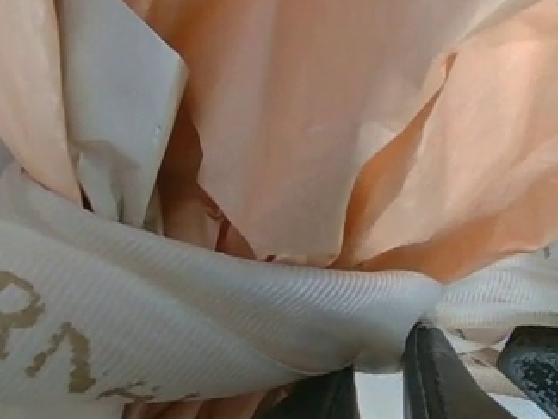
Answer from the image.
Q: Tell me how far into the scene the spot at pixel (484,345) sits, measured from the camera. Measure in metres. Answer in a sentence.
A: The depth at the spot at pixel (484,345) is 0.158 m.
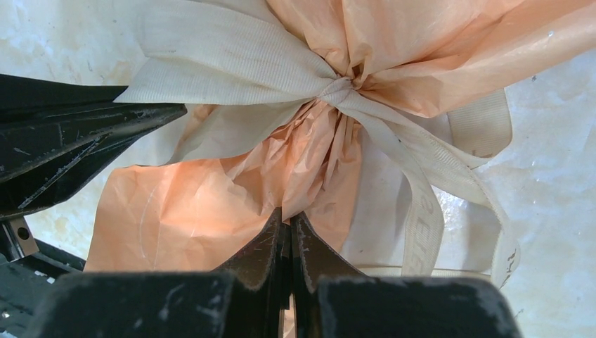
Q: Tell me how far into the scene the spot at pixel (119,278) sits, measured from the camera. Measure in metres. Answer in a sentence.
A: The depth at the spot at pixel (119,278) is 0.033 m.
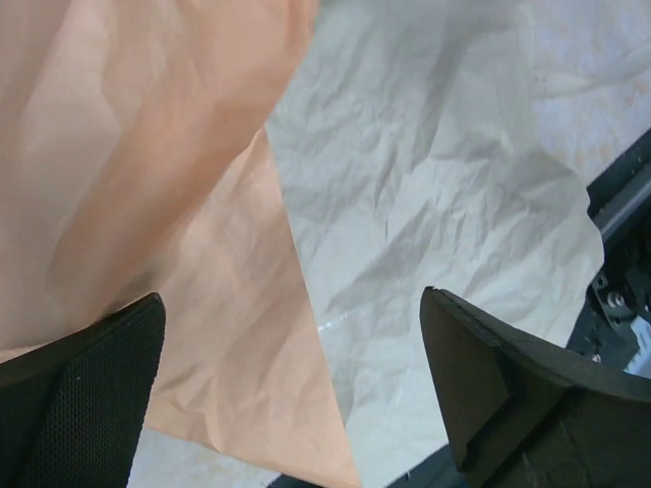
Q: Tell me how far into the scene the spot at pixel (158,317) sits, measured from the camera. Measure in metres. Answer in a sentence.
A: The depth at the spot at pixel (158,317) is 0.137 m.
